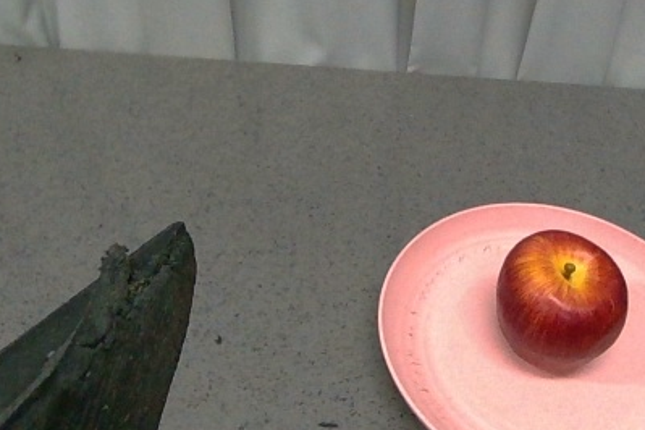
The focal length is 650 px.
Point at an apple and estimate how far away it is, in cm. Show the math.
Location: (561, 298)
Edges: (526, 238), (592, 357)
Span in pixels = sqrt((592 - 526)^2 + (357 - 238)^2) = 136 px
Real span ≈ 7.8 cm
Distance = focal length * real span / span in pixels = 650 * 7.8 / 136 = 37.3 cm
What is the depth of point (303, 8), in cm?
71.5
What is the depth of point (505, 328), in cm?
39.8
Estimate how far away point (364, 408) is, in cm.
38.4
